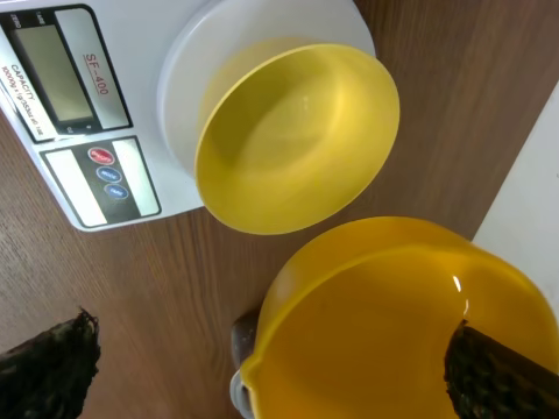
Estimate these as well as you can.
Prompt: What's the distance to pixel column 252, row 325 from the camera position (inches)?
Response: 18.0

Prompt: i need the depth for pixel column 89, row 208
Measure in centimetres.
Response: 25.6

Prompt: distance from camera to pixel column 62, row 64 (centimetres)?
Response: 19.1

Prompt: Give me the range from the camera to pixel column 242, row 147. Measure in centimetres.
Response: 24.3

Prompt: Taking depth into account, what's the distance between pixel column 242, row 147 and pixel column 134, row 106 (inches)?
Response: 2.7

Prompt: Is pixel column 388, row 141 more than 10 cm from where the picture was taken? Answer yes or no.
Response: yes

